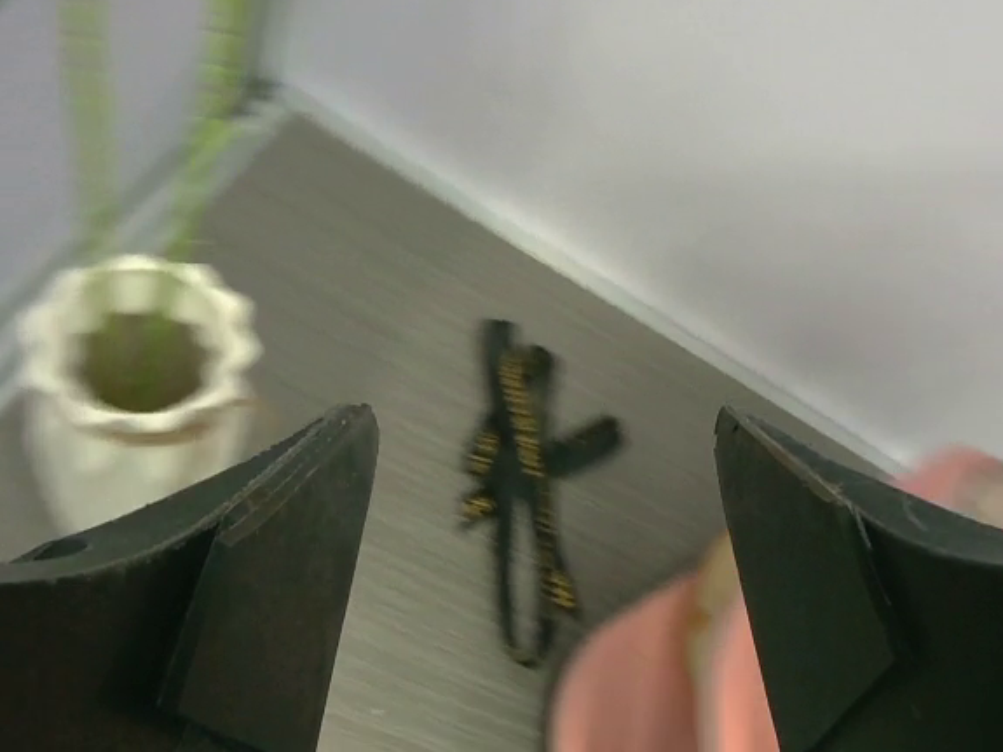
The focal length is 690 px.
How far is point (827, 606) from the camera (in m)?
0.091
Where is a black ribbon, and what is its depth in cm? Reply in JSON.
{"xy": [513, 456], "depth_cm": 55.4}
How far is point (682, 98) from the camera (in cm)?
55.7
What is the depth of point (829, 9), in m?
0.478
